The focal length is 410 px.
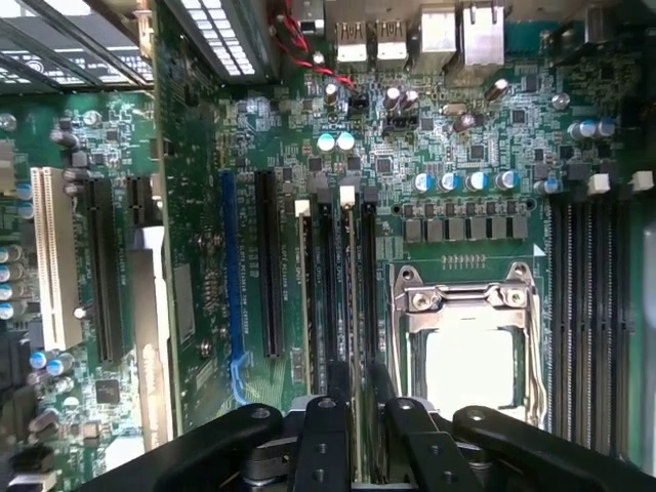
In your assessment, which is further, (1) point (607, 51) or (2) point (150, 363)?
(1) point (607, 51)

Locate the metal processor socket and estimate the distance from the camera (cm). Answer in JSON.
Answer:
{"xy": [472, 338], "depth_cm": 19.7}

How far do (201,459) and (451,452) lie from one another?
5.3cm

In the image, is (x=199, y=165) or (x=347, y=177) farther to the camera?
(x=347, y=177)

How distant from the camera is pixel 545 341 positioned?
20.1cm

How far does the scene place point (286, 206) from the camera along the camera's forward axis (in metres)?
0.20

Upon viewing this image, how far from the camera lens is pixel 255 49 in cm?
15.8

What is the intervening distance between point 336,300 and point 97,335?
0.12 meters

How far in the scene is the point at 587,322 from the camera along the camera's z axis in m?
0.20

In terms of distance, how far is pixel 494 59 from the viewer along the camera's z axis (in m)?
0.17

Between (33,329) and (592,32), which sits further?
(33,329)

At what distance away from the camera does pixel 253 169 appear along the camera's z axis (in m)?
0.20

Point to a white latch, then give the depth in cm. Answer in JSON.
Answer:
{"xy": [346, 194], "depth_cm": 18.0}

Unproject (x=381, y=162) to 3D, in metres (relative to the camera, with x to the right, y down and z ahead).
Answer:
(0.026, -0.043, 0.196)

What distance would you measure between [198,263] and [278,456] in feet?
0.27

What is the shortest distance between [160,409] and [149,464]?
0.182 feet

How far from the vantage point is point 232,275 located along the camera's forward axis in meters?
0.19

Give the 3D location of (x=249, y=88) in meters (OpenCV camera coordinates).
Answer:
(-0.038, -0.079, 0.195)

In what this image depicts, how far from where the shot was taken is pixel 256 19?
142 millimetres
